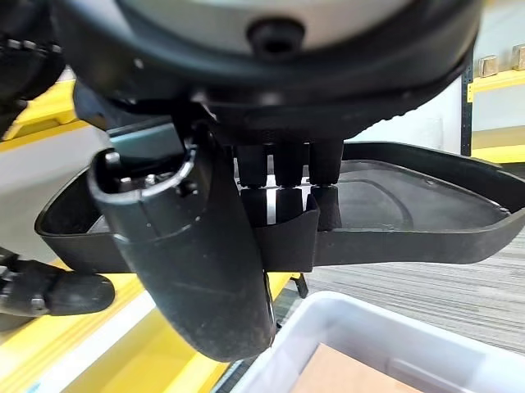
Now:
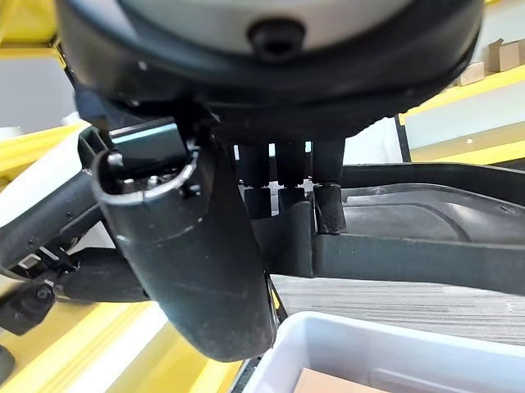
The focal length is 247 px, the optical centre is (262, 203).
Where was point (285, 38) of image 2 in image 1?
on the gripper
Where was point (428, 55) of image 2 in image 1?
on the gripper
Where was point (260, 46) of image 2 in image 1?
on the gripper
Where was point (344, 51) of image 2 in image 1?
on the gripper
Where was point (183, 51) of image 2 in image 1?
on the gripper
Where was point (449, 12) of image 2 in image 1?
on the gripper
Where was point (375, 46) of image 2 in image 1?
on the gripper
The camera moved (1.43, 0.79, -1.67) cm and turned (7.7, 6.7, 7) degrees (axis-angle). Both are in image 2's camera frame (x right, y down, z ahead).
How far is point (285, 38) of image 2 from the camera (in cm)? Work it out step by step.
Same point in image 1: it moves with the camera, so can't triangulate
Depth ≈ 4.3 cm
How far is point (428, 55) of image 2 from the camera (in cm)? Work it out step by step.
Same point in image 1: it moves with the camera, so can't triangulate
Depth ≈ 4.7 cm
